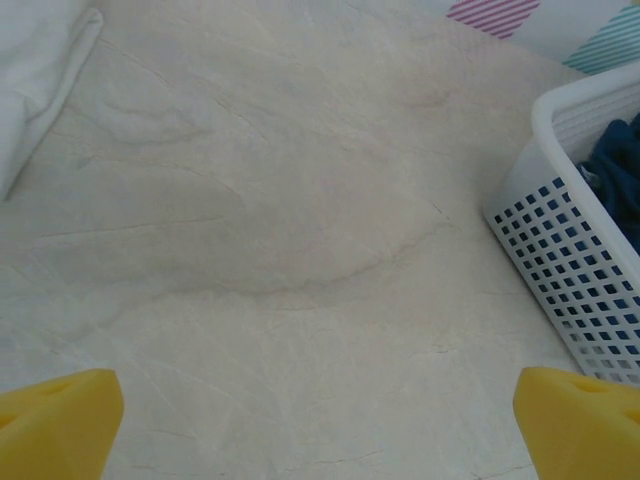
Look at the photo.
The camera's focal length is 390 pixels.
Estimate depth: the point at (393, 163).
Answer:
roughly 325 millimetres
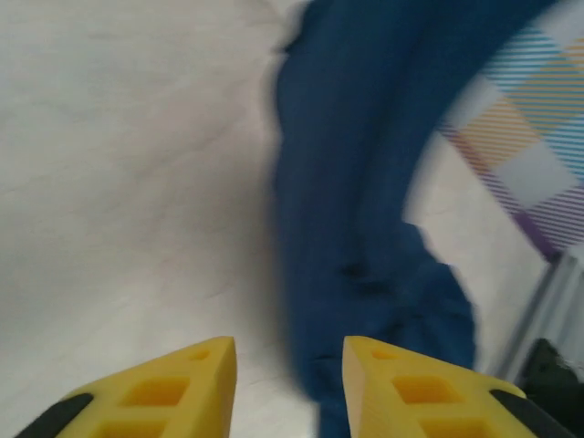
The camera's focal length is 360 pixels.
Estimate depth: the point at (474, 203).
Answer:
roughly 523 millimetres
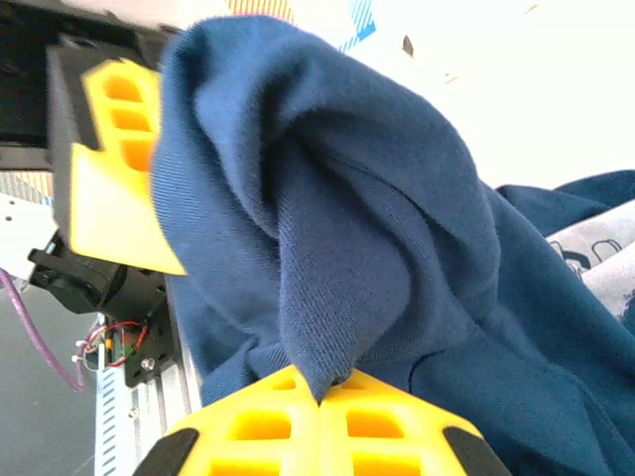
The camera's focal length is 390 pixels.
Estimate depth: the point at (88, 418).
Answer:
roughly 426 millimetres
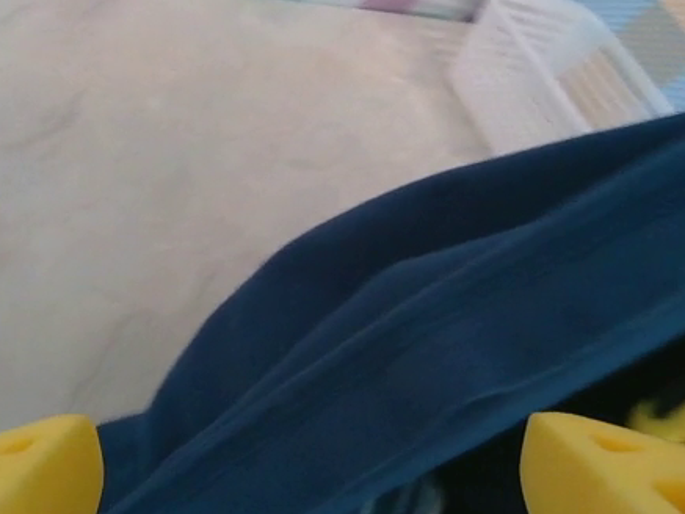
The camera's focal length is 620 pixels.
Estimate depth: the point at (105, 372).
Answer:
roughly 305 millimetres
